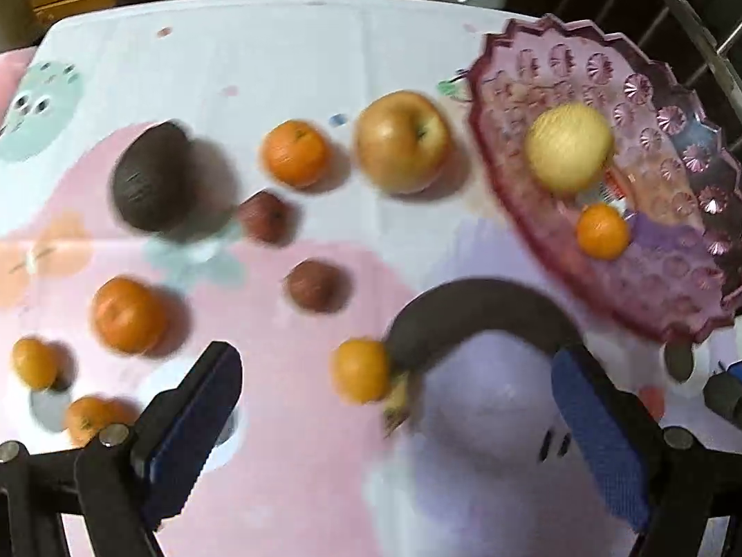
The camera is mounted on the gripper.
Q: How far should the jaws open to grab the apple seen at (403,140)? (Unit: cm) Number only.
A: 6.0
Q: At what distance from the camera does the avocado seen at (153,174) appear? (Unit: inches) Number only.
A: 8.4
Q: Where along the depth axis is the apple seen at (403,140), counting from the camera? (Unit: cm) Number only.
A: 24.7
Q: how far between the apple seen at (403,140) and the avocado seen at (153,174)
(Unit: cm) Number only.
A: 14.7
